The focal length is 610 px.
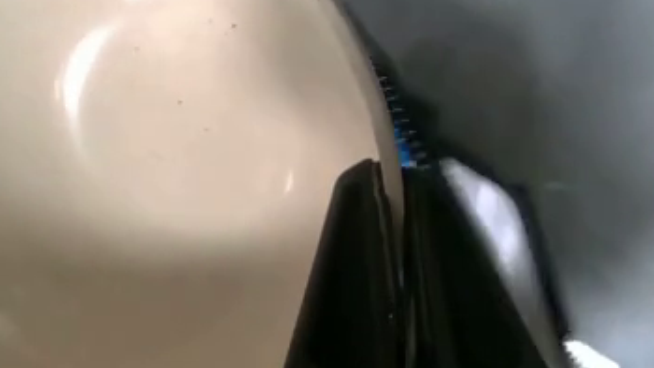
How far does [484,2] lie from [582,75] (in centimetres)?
11.7

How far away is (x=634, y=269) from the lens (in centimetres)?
59.6

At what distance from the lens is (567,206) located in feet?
1.998

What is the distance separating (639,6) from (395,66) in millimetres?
236

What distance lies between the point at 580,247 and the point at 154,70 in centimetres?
53.3

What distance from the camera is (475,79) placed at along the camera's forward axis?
617 millimetres

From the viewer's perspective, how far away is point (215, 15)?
0.174 metres

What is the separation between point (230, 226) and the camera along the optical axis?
195 mm

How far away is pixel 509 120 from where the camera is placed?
61.3 cm

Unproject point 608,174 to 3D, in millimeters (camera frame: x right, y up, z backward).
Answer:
(275, 9, -590)

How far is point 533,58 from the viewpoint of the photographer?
0.594 meters

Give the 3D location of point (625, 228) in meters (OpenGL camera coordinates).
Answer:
(0.294, -0.045, -0.593)

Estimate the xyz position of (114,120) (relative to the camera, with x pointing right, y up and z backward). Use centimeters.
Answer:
(-6.7, 2.0, -19.7)

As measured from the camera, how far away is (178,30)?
18.0 centimetres

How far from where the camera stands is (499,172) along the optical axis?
2.057 feet
